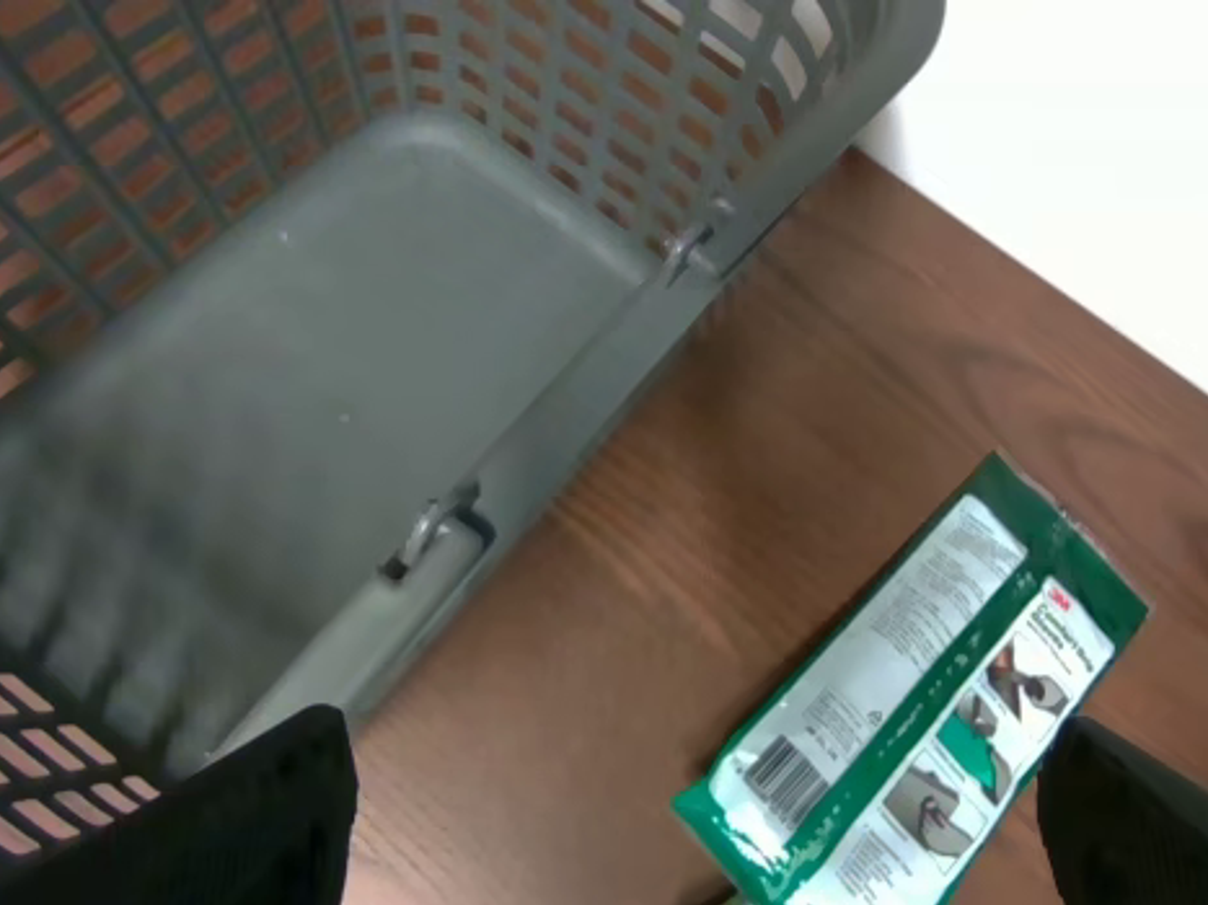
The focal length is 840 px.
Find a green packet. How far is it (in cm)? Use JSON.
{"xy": [852, 797], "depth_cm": 42.5}
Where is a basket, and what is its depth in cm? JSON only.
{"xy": [417, 205], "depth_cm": 50.9}
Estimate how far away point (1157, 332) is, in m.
0.58
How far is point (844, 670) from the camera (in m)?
0.45
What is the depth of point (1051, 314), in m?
0.59
